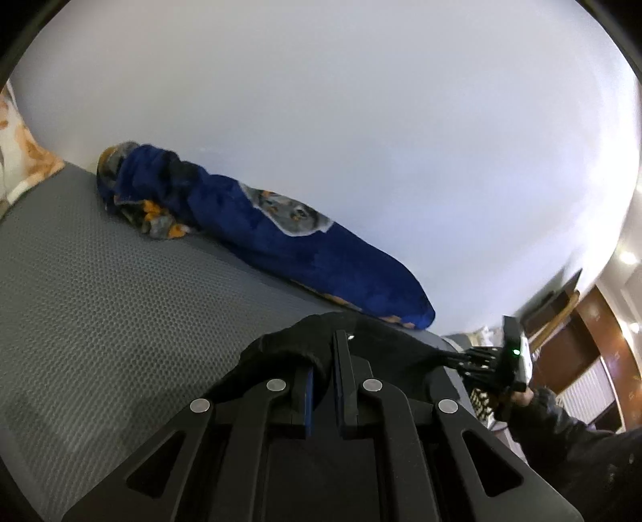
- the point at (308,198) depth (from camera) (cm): 41.4
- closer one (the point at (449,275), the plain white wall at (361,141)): plain white wall at (361,141)
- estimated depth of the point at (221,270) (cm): 31.0
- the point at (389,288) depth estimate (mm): 476
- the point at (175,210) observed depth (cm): 25.6
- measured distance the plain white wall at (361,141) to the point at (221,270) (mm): 297
